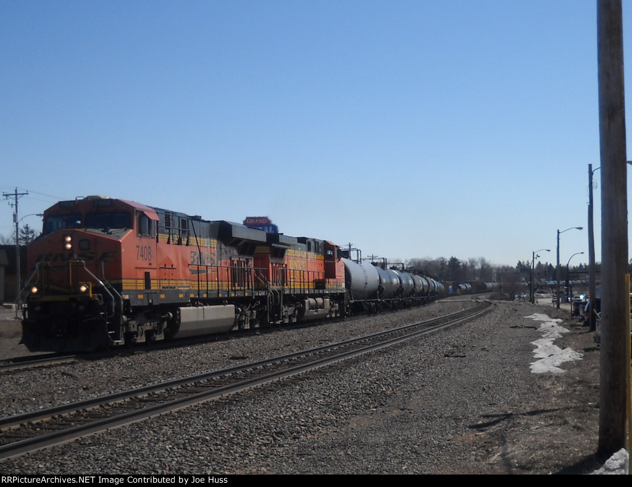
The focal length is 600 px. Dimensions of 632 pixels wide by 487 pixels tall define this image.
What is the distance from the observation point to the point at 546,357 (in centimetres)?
1658

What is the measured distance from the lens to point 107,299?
15.6m

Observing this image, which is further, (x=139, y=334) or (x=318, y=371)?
(x=139, y=334)

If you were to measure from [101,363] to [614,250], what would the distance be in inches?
472

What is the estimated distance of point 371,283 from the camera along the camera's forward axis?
134 ft

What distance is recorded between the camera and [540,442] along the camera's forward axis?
7094 mm

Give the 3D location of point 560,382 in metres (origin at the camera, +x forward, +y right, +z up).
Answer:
(12.09, 4.89, -2.77)

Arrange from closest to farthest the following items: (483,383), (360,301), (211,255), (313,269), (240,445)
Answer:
(240,445)
(483,383)
(211,255)
(313,269)
(360,301)

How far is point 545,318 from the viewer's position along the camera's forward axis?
36.8 meters

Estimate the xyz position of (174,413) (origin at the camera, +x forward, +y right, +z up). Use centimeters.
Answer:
(917, -214, -258)

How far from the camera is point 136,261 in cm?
1655

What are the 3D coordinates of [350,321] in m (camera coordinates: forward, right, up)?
(33.09, 1.88, -4.28)

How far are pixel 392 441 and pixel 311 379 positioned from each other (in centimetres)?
498

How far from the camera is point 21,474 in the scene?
6.29m

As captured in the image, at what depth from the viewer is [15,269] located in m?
59.7

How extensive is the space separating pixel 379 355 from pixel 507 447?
996 centimetres

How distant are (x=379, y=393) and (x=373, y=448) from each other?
4.17 metres

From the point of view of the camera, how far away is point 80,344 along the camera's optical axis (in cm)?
1562

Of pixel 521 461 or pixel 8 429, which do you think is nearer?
pixel 521 461

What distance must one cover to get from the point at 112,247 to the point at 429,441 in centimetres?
1083

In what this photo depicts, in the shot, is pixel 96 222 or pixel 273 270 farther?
pixel 273 270

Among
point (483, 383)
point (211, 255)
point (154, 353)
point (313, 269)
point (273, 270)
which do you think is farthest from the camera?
point (313, 269)

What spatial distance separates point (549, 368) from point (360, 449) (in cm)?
861
